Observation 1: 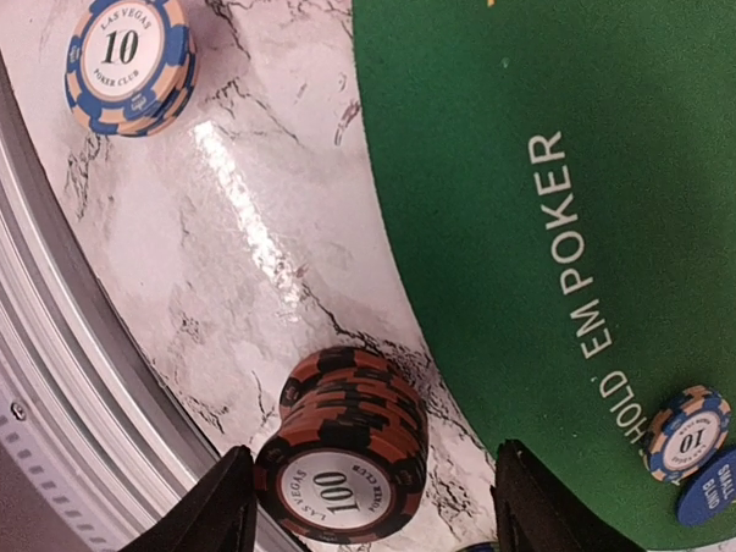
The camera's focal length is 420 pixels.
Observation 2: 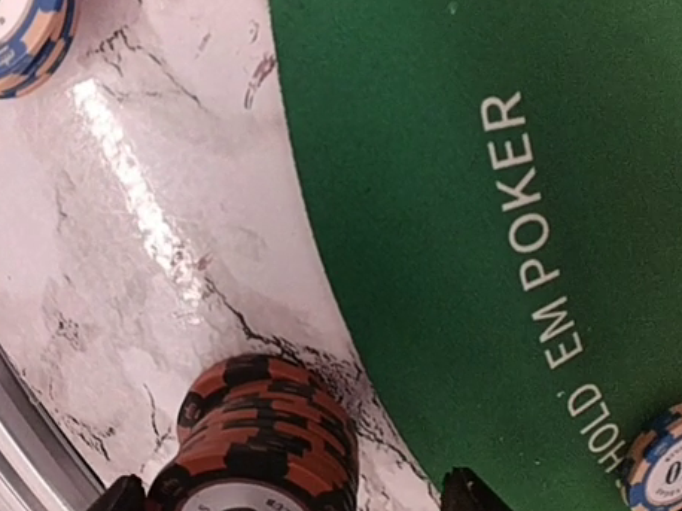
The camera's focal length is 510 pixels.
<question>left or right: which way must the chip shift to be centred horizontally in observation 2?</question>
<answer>left</answer>
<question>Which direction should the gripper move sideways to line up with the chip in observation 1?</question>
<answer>right</answer>
